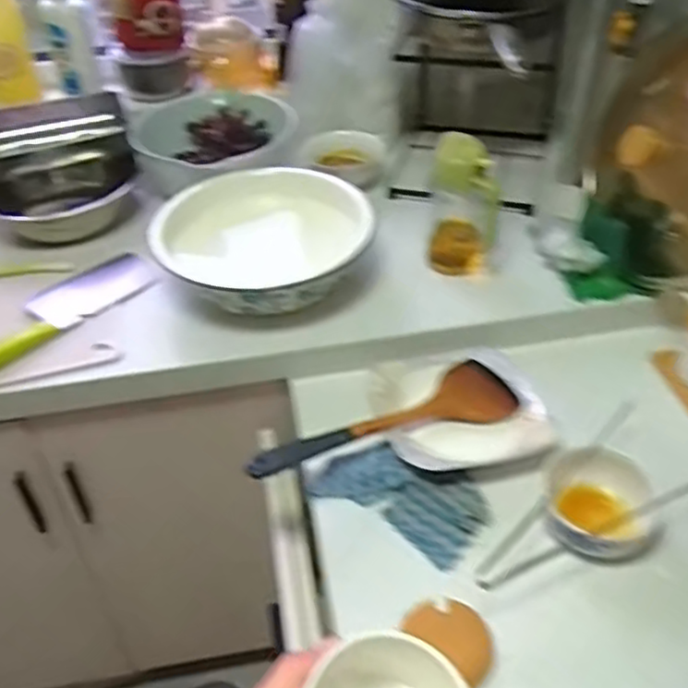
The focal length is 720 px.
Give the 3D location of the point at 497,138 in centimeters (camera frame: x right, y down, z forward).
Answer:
(27.6, -37.2, 127.8)

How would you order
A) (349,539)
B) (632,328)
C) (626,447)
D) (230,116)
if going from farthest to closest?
(230,116) → (632,328) → (626,447) → (349,539)

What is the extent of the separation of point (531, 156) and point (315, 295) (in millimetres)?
584

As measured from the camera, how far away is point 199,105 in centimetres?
122.4

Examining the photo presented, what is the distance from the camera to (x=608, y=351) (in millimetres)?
965

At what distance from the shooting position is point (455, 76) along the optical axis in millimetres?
1322

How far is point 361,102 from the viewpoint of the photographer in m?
1.262

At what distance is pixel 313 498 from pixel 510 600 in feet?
0.732

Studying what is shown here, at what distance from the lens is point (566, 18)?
1.129m

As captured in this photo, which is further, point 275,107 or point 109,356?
point 275,107

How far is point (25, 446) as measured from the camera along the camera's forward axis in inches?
37.41

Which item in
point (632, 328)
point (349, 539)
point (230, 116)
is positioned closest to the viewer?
point (349, 539)

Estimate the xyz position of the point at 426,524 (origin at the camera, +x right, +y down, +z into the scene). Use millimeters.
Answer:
(85, 186, 768)

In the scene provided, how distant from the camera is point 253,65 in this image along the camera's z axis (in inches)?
51.27

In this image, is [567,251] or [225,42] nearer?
[567,251]

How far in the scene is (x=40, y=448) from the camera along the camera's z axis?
0.958m

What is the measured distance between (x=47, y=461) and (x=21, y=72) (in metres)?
0.767

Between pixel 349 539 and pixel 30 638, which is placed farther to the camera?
pixel 30 638

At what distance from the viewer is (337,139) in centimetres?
117.2

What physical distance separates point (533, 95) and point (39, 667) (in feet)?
4.714

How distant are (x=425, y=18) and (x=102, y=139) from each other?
1.811 ft

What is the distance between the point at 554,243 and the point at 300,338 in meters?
0.373

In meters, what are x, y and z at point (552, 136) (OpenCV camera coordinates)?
(0.365, -0.365, 1.244)
